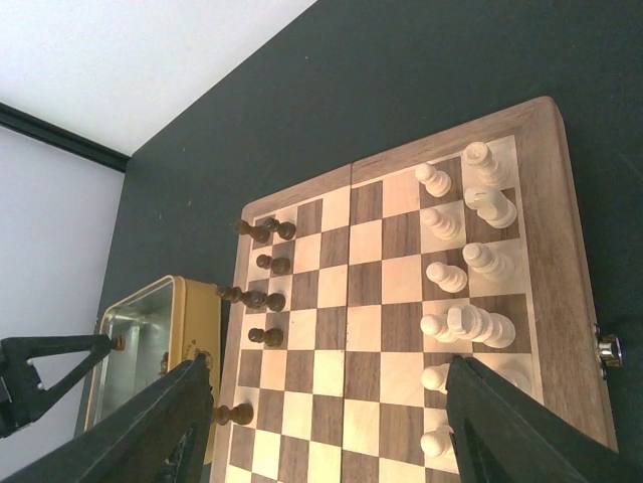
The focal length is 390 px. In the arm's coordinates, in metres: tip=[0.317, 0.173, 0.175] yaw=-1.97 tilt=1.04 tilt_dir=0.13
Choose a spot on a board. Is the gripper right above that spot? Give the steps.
Board: at (345, 410)
Spot straight below the gripper: (515, 391)
Error right in the picture ~ -0.109 m
Error up in the picture ~ -0.010 m
Picture right, in the arm's axes = (cos(yaw), sin(yaw)) = (cos(-1.97), sin(-1.97)) = (-0.389, -0.921)
Picture up, in the arm's axes = (-sin(yaw), cos(yaw)) = (0.921, -0.389)
Move = error right * picture right + error up * picture up = -0.109 * (-0.389, -0.921) + (-0.010) * (0.921, -0.389) = (0.033, 0.104) m
New position = tip + move = (0.317, 0.173) + (0.033, 0.104) = (0.350, 0.277) m
Length of the move = sqrt(0.033**2 + 0.104**2) = 0.109 m
Lined up (within 0.02 m)? 0.109 >= 0.02, so no
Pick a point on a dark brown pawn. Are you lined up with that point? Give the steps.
Dark brown pawn: at (271, 337)
Spot straight below the gripper: (515, 391)
Error right in the picture ~ -0.175 m
Error up in the picture ~ 0.044 m
Picture right, in the arm's axes = (cos(yaw), sin(yaw)) = (cos(-1.97), sin(-1.97)) = (-0.389, -0.921)
Picture up, in the arm's axes = (-sin(yaw), cos(yaw)) = (0.921, -0.389)
Move = error right * picture right + error up * picture up = -0.175 * (-0.389, -0.921) + 0.044 * (0.921, -0.389) = (0.109, 0.144) m
New position = tip + move = (0.317, 0.173) + (0.109, 0.144) = (0.426, 0.317) m
Length of the move = sqrt(0.109**2 + 0.144**2) = 0.181 m
Lined up (within 0.02 m)? 0.181 >= 0.02, so no
